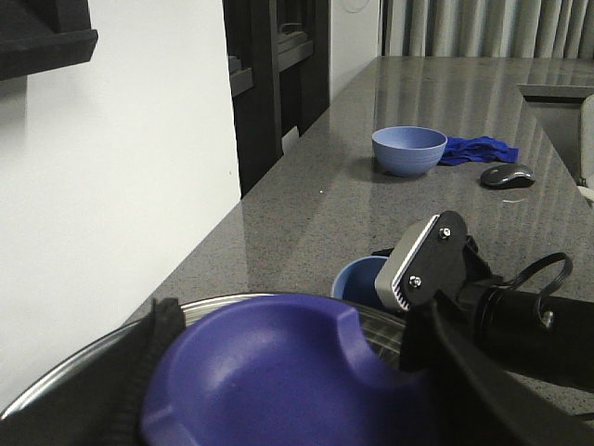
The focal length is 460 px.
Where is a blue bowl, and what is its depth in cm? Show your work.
Location: (406, 150)
Endpoints: (374, 151), (444, 151)
Size in pixels = 444 - 374 = 70 px
Real size: about 12.8 cm
Depth = focal length * real size / size in pixels = 460 * 12.8 / 70 = 84.1 cm
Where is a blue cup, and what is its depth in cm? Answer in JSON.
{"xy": [354, 285], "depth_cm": 42.3}
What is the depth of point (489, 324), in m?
0.31
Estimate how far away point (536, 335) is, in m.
0.29
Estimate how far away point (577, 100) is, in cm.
159.4
